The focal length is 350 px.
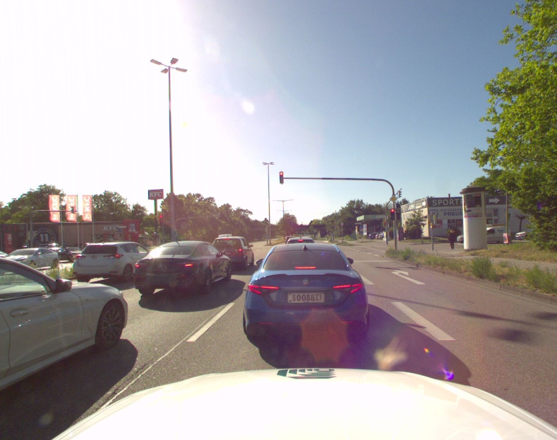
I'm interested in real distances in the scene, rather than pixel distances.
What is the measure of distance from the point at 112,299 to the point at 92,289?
51 centimetres

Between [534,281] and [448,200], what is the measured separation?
4927cm

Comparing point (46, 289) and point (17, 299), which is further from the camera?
point (46, 289)

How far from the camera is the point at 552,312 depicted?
6.45 metres

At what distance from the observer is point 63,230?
7166 centimetres

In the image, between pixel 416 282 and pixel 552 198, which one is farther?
pixel 552 198

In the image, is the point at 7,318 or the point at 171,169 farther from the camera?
the point at 171,169

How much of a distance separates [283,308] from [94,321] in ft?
7.98

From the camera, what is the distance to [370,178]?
24.5 metres

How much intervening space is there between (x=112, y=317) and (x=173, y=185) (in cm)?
2266

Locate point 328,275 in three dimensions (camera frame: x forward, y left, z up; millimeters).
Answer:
(4622, -688, -733)

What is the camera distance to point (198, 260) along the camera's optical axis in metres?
9.02

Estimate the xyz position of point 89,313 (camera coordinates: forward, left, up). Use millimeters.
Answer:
(4512, 2340, -1154)

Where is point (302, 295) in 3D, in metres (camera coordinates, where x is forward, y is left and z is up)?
(4.64, -0.34, -1.00)

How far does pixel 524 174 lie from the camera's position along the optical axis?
15.4 meters

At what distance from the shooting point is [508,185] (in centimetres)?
1666

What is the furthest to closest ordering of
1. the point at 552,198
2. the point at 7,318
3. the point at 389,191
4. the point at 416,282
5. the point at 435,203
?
1. the point at 435,203
2. the point at 389,191
3. the point at 552,198
4. the point at 416,282
5. the point at 7,318

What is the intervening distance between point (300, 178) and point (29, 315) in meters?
22.1

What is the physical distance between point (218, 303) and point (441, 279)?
7.77m

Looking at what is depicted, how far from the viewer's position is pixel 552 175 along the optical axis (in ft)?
44.6

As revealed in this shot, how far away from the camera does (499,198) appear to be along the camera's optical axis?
5262 centimetres

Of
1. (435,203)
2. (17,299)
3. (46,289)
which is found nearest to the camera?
(17,299)

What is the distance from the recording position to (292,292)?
475 cm
